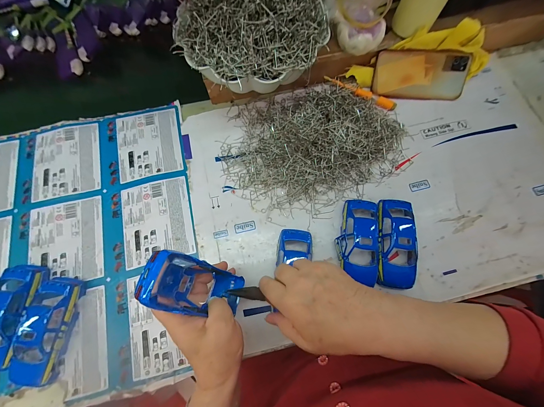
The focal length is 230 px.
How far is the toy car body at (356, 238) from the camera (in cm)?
33.9
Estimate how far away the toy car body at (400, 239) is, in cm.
33.7
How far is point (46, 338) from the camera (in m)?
0.283
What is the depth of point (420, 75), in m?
0.412
